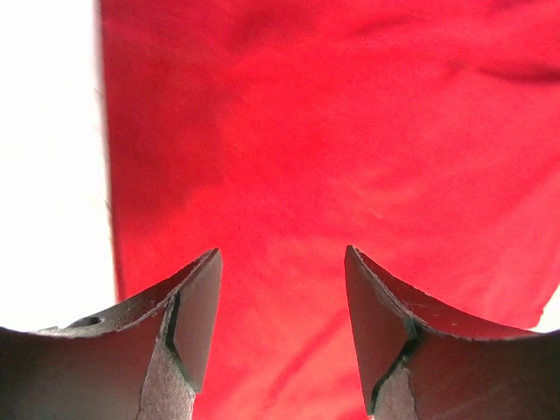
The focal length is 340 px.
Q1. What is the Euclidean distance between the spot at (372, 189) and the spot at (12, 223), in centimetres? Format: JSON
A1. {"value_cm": 19.6}

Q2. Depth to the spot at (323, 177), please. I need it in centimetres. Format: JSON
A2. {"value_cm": 20.8}

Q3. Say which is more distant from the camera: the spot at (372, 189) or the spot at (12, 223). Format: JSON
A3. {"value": "spot at (372, 189)"}

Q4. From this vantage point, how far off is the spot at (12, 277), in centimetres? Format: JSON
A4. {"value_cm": 14.8}

